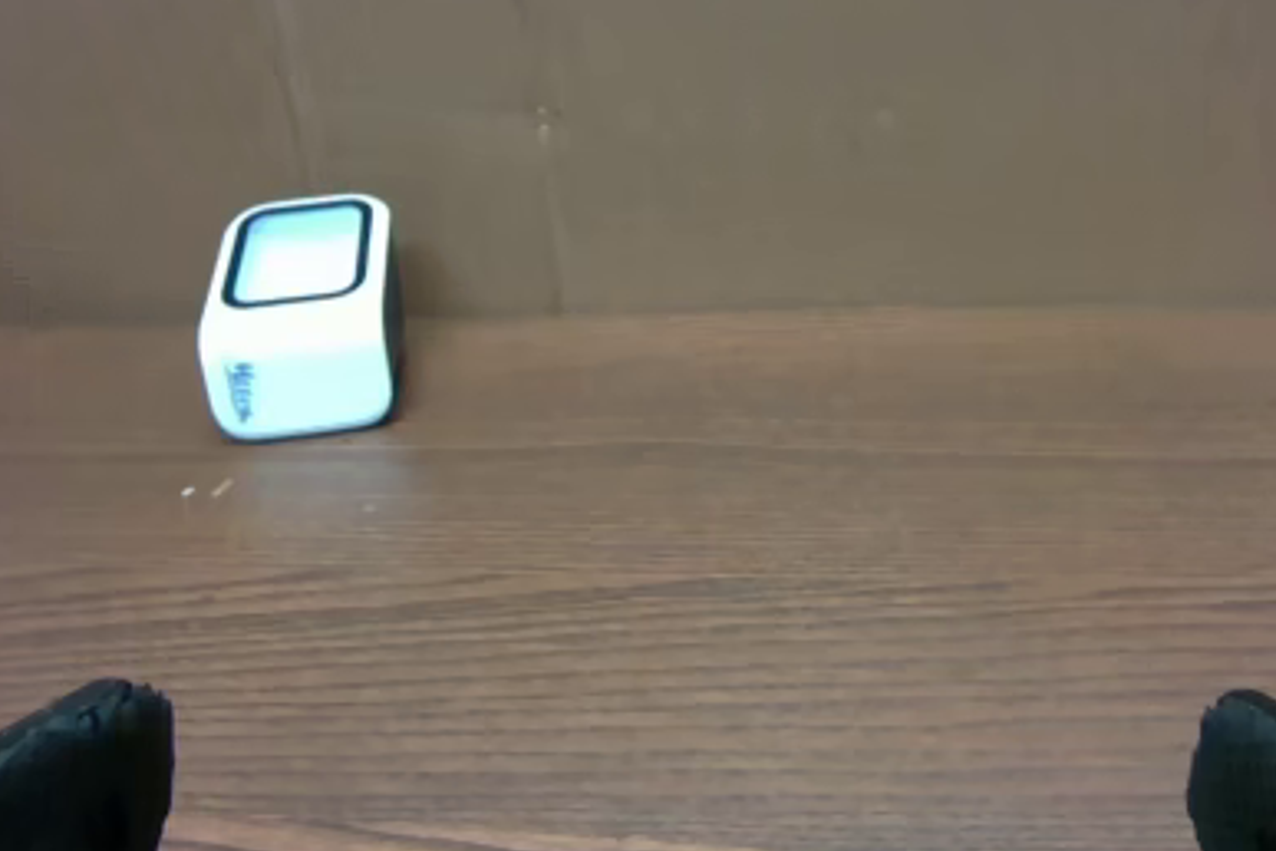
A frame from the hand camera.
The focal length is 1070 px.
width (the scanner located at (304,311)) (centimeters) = 9.3
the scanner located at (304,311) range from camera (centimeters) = 51.8
